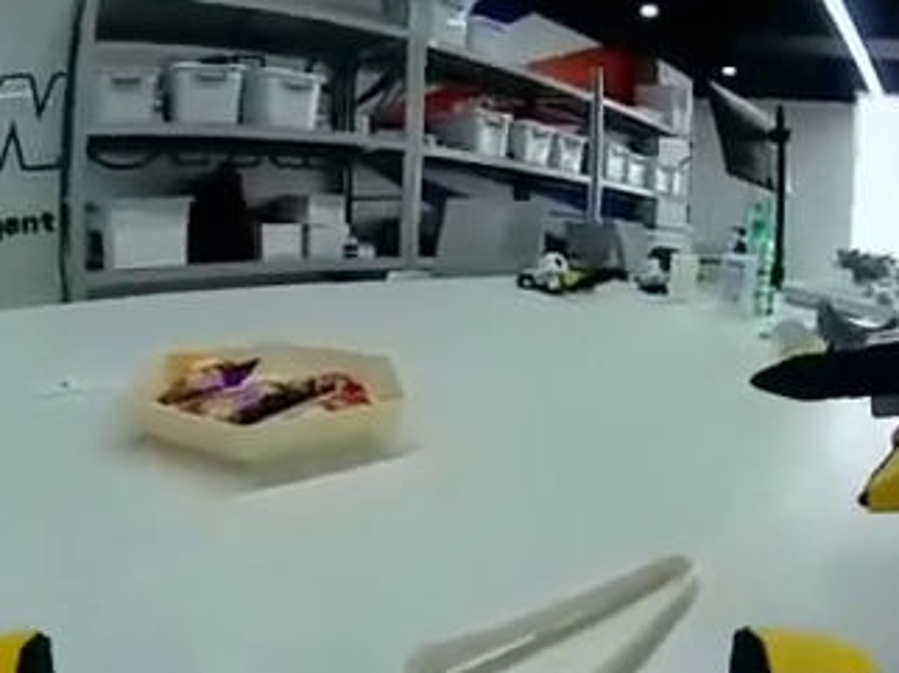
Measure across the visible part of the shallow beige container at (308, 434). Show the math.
True span: about 17.7 cm
Edge pixels: (132, 404), (403, 404)
Span in the image = 403 - 132 = 271 px
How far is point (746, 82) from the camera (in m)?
4.281
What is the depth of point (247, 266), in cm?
225.9
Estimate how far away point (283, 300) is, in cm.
104.5
